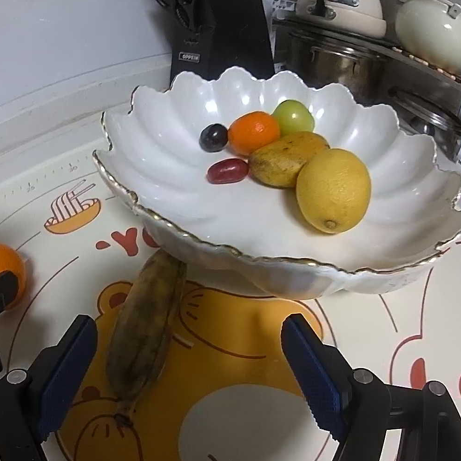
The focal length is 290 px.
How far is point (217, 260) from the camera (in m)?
0.123
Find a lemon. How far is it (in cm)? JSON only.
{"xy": [333, 189], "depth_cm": 15.8}
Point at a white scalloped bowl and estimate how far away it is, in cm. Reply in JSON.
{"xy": [166, 129], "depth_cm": 25.4}
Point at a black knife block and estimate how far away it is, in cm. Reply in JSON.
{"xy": [221, 20], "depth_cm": 28.7}
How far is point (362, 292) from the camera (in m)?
0.125
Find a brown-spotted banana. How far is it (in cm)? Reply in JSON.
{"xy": [147, 331], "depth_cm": 13.1}
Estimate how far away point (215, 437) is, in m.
0.115
